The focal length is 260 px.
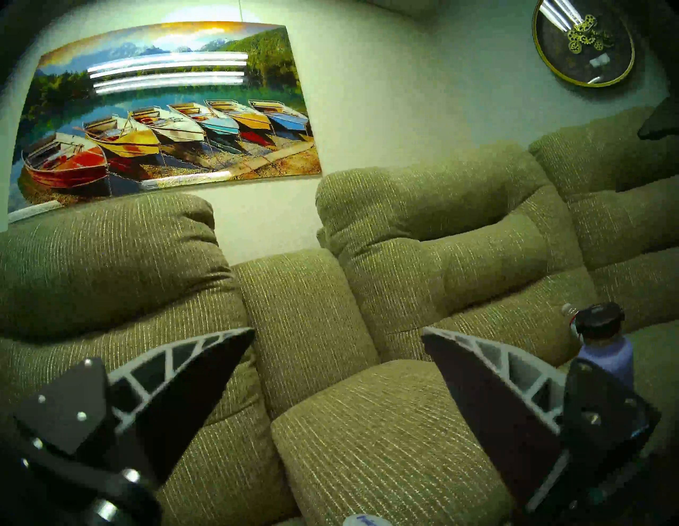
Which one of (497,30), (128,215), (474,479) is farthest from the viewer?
(497,30)

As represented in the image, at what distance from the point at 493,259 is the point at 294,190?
0.731m

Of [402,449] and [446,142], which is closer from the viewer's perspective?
[402,449]

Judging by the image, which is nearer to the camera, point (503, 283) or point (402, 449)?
point (402, 449)

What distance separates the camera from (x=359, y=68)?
48.63 inches

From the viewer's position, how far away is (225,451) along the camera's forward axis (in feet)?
1.131

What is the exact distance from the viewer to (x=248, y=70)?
0.973 metres

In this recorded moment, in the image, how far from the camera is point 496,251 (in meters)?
0.625

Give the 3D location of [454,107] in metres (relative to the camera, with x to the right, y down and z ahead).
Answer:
(0.746, -0.986, 1.524)

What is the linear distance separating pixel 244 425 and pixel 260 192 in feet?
2.557

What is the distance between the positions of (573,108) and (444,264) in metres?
1.237

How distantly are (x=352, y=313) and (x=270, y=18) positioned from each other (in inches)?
55.75

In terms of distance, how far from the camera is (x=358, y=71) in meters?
1.227

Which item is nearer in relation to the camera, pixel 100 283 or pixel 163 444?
pixel 163 444

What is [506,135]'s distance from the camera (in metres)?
1.337

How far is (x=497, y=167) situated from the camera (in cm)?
70.6

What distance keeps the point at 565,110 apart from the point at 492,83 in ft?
1.555

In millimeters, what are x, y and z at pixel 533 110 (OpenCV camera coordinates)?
(1047, -809, 1169)

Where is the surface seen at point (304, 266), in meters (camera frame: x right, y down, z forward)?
(-0.085, 0.012, 0.677)

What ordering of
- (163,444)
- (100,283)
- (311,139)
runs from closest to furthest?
1. (163,444)
2. (100,283)
3. (311,139)

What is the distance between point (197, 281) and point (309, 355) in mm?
280

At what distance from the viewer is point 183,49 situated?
85.9 cm

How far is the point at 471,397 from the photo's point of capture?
7.8 centimetres
